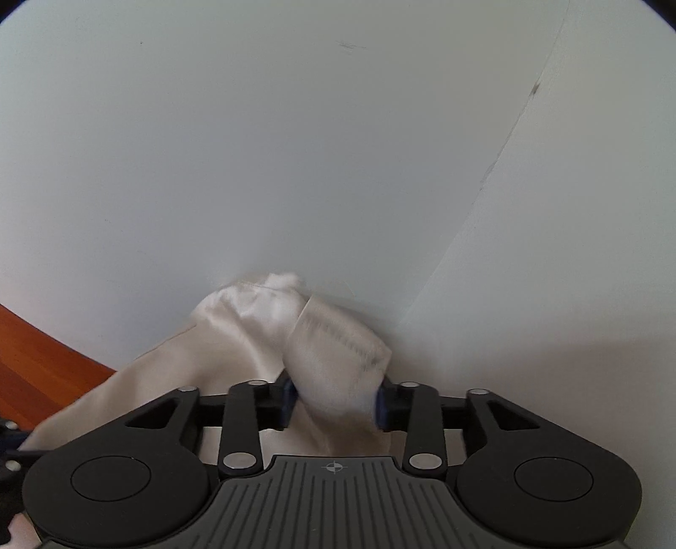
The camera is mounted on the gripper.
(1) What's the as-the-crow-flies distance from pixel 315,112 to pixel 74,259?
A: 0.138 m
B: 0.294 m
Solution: B
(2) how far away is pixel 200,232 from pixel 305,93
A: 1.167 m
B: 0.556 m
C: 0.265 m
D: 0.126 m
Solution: D
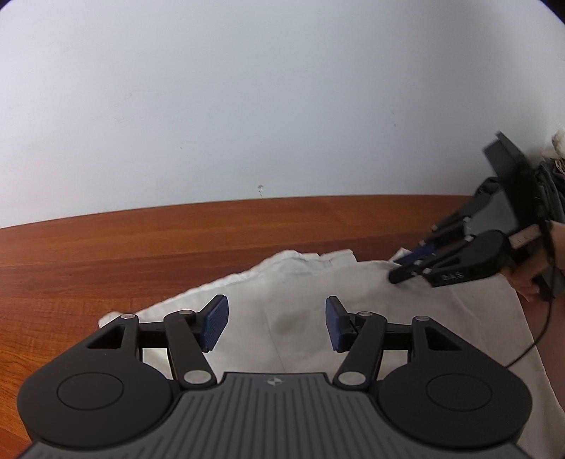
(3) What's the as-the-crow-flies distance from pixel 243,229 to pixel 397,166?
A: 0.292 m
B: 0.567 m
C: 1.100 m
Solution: A
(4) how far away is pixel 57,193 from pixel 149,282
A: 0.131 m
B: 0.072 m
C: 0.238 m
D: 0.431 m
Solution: C
